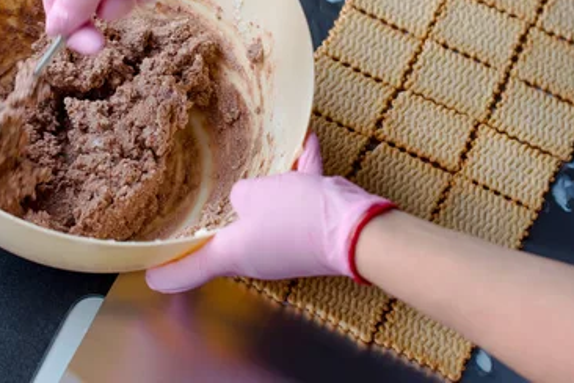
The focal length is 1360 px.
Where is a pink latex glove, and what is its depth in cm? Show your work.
Location: (283, 229)
Edges: (148, 283), (383, 198)
Size in pixels = √((383 − 148)² + (283 − 198)²) = 250 px
Real size ≈ 15.5 cm
Depth = focal length × real size / size in pixels = 1360 × 15.5 / 250 = 84.3 cm
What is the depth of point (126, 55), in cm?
92.9
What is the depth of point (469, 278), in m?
0.77
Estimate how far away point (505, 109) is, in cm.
101.1
